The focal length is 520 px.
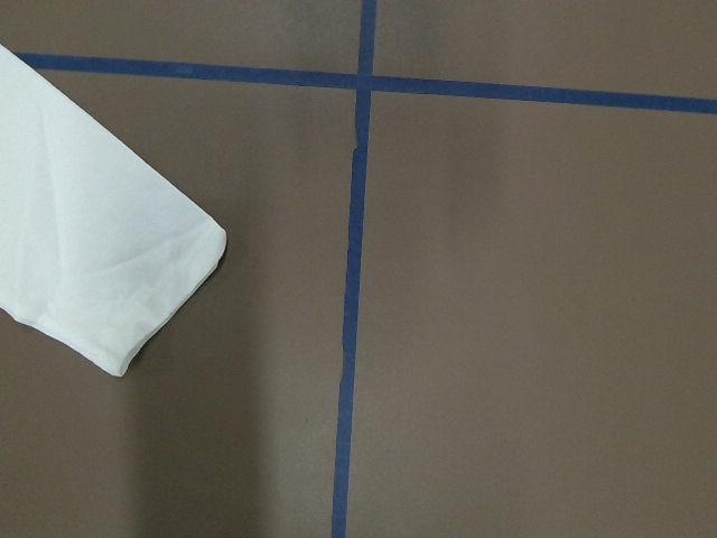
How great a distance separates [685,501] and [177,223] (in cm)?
40.8

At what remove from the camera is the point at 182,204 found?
346 millimetres

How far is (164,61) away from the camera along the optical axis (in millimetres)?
344

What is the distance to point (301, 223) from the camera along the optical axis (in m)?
0.352

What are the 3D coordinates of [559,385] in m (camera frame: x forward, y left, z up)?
(0.364, -0.140, -0.083)

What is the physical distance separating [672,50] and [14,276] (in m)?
0.474

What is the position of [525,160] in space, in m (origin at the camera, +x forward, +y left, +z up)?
(0.357, -0.114, 0.073)

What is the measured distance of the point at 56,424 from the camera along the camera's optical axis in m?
0.350

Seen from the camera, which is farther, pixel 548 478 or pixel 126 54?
pixel 548 478

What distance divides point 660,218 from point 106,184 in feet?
1.245

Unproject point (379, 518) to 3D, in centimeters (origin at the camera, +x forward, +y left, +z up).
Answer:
(36.1, -1.3, -17.5)

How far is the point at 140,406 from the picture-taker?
35.2cm

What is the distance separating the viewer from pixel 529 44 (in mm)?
354

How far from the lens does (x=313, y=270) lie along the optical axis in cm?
35.3

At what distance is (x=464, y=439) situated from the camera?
1.189 ft

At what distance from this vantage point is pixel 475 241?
1.172ft

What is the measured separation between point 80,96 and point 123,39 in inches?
1.88

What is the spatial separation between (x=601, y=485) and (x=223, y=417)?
27.0 cm

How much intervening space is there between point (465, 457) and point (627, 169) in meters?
0.231

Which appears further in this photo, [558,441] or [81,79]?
[558,441]
